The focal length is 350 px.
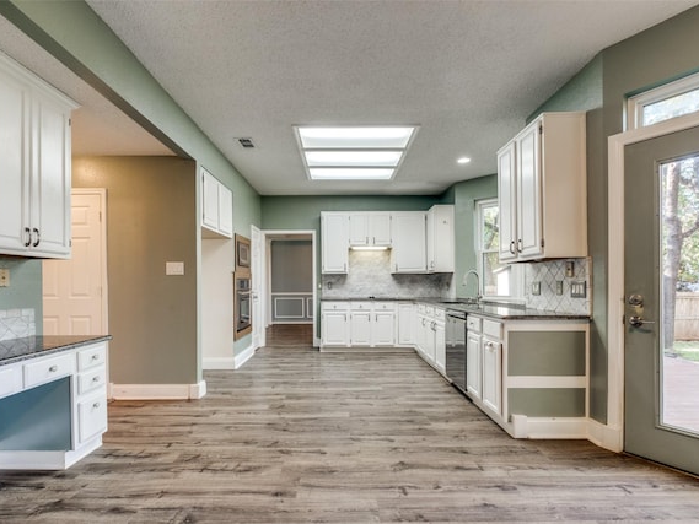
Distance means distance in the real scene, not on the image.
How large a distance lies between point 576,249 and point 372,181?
3164 millimetres

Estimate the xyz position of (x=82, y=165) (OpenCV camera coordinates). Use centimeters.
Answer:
(-268, -97, 348)

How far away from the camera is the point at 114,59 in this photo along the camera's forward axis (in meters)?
2.10

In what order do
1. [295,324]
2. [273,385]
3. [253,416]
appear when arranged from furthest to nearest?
[295,324], [273,385], [253,416]

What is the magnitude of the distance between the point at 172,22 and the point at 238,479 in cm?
269

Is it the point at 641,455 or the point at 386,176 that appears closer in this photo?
the point at 641,455

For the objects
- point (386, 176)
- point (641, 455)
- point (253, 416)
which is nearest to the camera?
point (641, 455)

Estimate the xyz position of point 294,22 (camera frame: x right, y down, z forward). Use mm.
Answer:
(-322, -1387, 2040)

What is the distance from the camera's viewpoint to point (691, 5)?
2.07 metres

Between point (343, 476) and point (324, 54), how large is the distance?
2665 mm

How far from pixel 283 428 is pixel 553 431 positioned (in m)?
2.01

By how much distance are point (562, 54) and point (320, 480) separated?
3.16 metres

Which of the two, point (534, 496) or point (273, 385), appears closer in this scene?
point (534, 496)

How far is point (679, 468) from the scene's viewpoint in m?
2.16

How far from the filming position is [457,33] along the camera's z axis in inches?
85.3

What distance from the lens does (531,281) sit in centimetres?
343

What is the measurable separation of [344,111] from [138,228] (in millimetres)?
2310

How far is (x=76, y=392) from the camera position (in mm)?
2175

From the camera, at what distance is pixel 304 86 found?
107 inches

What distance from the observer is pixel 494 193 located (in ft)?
17.0

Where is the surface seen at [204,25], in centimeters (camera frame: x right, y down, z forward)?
(-85, -139, 205)

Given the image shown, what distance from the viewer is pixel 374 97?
2905 millimetres

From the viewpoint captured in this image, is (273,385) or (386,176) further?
(386,176)
